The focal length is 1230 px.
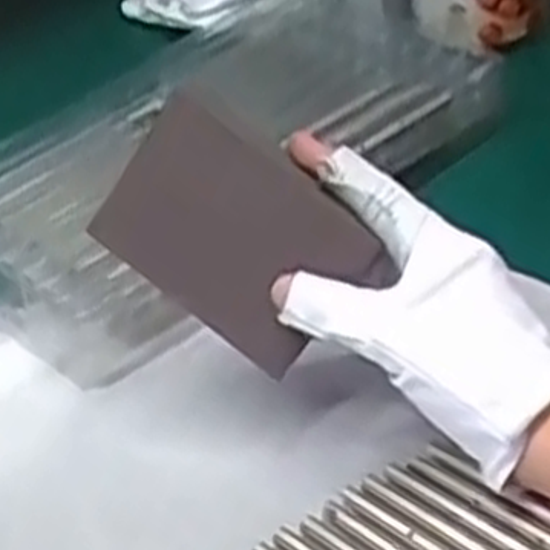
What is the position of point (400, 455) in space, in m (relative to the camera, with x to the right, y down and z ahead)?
(0.050, 0.072, 0.484)

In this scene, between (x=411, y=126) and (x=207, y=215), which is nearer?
(x=207, y=215)

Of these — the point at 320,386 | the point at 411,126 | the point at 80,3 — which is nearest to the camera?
the point at 320,386

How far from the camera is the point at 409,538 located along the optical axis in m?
0.447

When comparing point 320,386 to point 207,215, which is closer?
point 207,215

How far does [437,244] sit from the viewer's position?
45.1cm

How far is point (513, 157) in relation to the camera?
616mm

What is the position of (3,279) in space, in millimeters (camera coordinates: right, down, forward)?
(-124, 2, 556)

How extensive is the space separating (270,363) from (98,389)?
9.6 cm

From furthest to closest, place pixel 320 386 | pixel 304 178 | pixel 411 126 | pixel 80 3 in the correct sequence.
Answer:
1. pixel 80 3
2. pixel 411 126
3. pixel 320 386
4. pixel 304 178

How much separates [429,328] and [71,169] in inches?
10.17

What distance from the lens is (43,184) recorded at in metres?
0.627

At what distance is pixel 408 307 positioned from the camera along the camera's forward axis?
0.450 meters

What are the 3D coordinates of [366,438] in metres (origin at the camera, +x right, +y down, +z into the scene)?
(0.037, 0.066, 0.492)

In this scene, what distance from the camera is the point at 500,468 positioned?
434 millimetres

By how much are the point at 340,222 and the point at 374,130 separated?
6.42 inches

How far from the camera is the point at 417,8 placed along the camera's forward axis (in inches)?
27.75

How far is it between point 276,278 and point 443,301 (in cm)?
6.3

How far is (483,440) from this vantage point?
43.5cm

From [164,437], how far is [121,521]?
0.047 meters

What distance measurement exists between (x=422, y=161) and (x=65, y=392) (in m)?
0.216

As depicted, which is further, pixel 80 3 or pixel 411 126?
pixel 80 3

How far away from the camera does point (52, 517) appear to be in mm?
482
